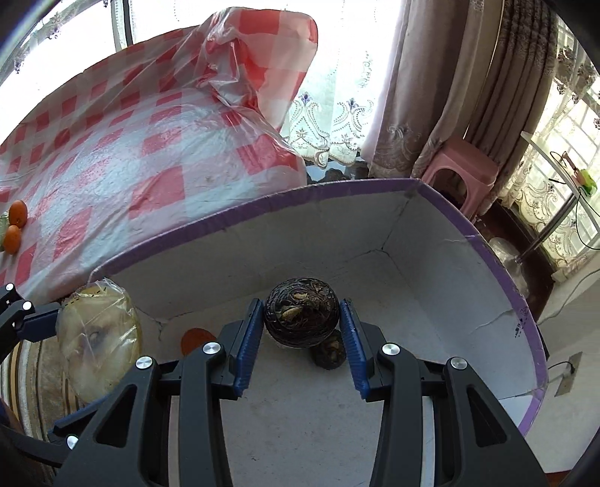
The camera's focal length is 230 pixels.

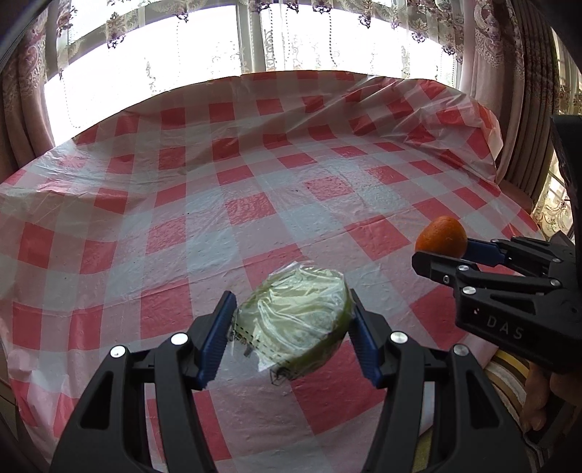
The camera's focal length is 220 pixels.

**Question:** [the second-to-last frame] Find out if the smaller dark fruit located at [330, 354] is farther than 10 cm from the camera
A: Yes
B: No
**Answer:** A: Yes

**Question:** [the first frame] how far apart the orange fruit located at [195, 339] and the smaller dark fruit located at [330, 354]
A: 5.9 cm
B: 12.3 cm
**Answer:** B: 12.3 cm

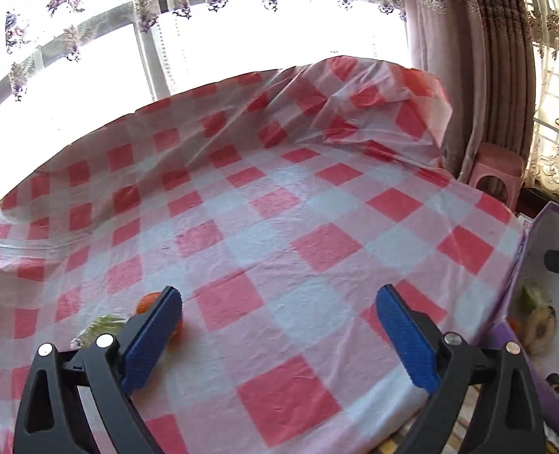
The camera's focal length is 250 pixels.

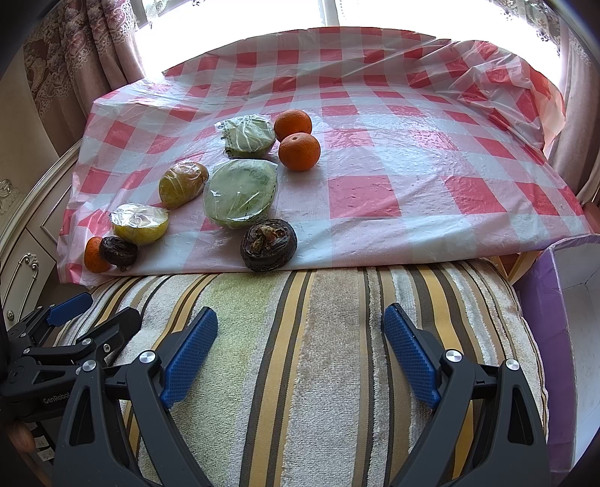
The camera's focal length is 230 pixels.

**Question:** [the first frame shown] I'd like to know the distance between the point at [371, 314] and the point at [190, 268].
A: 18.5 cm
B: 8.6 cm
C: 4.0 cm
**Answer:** A: 18.5 cm

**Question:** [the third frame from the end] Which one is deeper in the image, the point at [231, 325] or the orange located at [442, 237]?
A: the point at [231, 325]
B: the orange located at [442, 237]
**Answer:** B: the orange located at [442, 237]

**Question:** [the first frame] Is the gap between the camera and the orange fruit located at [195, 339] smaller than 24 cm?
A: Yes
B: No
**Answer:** A: Yes

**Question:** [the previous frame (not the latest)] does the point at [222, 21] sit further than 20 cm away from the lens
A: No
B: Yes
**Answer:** B: Yes

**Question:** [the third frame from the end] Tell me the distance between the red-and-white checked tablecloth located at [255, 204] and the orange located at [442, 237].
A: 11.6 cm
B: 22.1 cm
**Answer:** B: 22.1 cm

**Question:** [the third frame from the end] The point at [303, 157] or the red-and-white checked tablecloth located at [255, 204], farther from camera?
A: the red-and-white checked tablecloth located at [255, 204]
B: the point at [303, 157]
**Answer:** B: the point at [303, 157]

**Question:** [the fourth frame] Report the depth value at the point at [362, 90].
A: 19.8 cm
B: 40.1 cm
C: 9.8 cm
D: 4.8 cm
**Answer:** B: 40.1 cm

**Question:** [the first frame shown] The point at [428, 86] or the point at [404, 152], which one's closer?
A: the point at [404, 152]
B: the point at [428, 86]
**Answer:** B: the point at [428, 86]

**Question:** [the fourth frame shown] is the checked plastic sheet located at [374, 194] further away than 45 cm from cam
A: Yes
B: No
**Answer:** B: No

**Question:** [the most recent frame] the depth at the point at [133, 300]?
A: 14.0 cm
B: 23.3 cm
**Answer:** A: 14.0 cm

